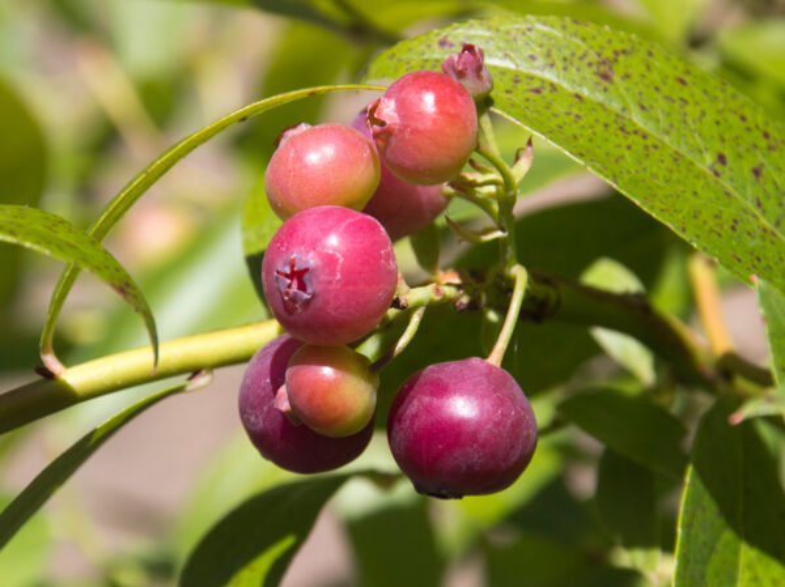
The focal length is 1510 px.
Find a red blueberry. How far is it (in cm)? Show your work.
Pixel: (461, 429)
Edges: (387, 429), (535, 429)
Span in pixels = 535 - 387 = 148 px
True span: about 1.3 cm
Distance from the camera = focal length * true span / span in pixels = 1510 * 1.3 / 148 = 13.3 cm
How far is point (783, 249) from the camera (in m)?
0.151
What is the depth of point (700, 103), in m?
0.155
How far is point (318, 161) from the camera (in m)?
0.134
